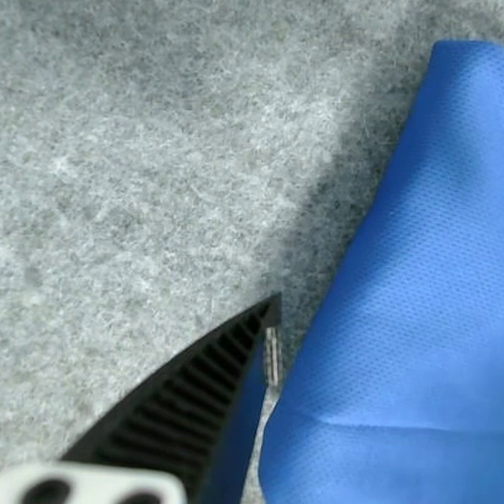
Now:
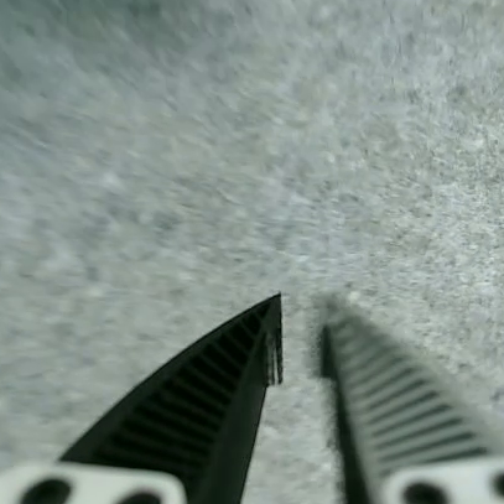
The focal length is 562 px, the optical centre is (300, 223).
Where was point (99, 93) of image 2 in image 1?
[52, 61]
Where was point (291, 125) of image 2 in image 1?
[282, 117]
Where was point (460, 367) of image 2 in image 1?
hidden
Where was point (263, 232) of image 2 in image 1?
[240, 239]
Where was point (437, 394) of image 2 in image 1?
on the gripper
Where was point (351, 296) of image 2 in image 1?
hidden
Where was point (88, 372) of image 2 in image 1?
[24, 388]
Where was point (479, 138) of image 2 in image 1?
hidden
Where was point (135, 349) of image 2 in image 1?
[81, 366]
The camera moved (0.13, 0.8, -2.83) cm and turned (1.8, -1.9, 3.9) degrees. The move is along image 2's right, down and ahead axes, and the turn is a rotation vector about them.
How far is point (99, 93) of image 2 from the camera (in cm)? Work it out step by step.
Match in image 1: (52, 61)
Lens distortion: small
Without the rotation = (52, 61) rotated by (-1.8, 1.9, -3.9) degrees = (66, 98)
Shift in x = 66 - 99 = -33 px
Pixels from centre = 66 - 300 = -234 px
Depth = (focal length · move right - pixels from centre · move ahead) / shift = (562 · 0.13 - (-234) · (-2.83)) / (-33) = (73.06 - 662.22) / (-33) = -589.16 / (-33) = 17.9 cm
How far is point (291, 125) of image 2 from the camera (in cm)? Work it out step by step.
Match in image 1: (282, 117)
Lens distortion: small
Without the rotation = (282, 117) rotated by (-1.8, 1.9, -3.9) degrees = (294, 136)
Shift in y = 136 - 125 = 11 px
Pixels from centre = 136 - 223 = -87 px
Depth = (focal length · move down - pixels from centre · move ahead) / shift = (562 · 0.8 - (-87) · (-2.83)) / 11 = (449.6 - 246.21) / 11 = 203.39 / 11 = 18.5 cm
